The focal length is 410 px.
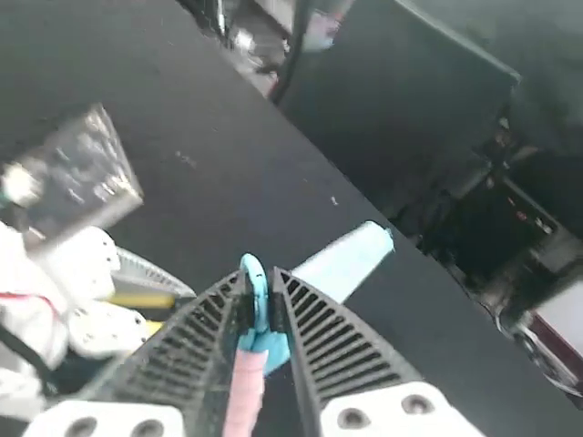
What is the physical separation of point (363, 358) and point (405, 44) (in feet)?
2.138

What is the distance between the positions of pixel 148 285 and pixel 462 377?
0.323 m

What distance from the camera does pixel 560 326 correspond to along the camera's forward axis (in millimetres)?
1424

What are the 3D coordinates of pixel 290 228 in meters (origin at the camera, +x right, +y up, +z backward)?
(0.004, -0.015, -0.450)

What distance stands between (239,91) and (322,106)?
0.208 metres

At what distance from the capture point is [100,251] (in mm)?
214

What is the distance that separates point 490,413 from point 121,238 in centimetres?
37.4

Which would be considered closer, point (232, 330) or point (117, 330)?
point (232, 330)

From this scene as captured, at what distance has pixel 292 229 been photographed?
45.1 cm

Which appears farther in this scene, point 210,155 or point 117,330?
point 210,155

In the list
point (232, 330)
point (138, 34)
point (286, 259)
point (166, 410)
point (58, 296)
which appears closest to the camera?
point (166, 410)

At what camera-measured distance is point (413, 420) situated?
0.072 m

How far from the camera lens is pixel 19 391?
159mm

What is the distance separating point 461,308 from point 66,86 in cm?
51.1

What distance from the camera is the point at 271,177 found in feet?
1.629

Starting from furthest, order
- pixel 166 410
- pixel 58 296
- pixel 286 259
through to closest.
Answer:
pixel 286 259, pixel 58 296, pixel 166 410

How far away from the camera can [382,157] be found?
0.733 metres

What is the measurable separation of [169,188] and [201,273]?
0.348ft

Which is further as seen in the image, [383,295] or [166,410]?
[383,295]

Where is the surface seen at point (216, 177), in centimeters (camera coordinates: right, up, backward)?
(-7.7, 4.2, -45.8)

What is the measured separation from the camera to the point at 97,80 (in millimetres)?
493

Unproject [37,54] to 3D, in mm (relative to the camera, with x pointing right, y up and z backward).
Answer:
(-289, 188, -483)

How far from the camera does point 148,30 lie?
616 millimetres
